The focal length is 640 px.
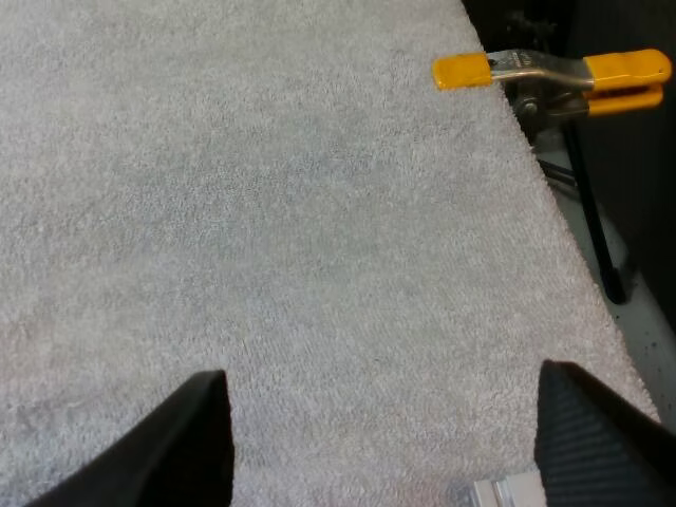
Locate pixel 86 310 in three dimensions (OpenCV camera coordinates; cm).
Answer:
(-12.0, 2.1, 29.9)

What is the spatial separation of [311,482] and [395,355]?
2.49 inches

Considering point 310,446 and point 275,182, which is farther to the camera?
point 275,182

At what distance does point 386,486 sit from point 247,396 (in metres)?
0.07

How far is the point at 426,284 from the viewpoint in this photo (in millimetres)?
296

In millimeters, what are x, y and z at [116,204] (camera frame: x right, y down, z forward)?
(-118, -30, 332)

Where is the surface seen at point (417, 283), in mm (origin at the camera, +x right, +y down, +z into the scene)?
(33, 9, 296)

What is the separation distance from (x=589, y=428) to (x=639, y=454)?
0.01m

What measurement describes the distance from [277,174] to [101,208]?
0.09m

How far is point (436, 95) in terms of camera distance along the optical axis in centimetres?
35.8

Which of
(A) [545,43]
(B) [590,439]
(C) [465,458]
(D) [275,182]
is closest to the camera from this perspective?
(B) [590,439]

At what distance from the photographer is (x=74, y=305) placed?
11.81 inches

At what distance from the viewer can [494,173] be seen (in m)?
0.33

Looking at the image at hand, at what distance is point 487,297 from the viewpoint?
0.29 meters

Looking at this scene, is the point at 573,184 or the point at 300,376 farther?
the point at 573,184

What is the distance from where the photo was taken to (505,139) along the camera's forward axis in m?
0.34

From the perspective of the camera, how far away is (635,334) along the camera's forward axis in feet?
2.66

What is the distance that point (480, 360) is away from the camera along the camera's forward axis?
0.905 feet

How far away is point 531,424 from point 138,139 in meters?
0.25

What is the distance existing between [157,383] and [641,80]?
0.32 meters

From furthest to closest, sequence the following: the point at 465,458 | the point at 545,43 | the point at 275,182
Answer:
the point at 545,43 > the point at 275,182 > the point at 465,458

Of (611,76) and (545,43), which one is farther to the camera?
(545,43)

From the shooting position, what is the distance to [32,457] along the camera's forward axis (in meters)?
0.27
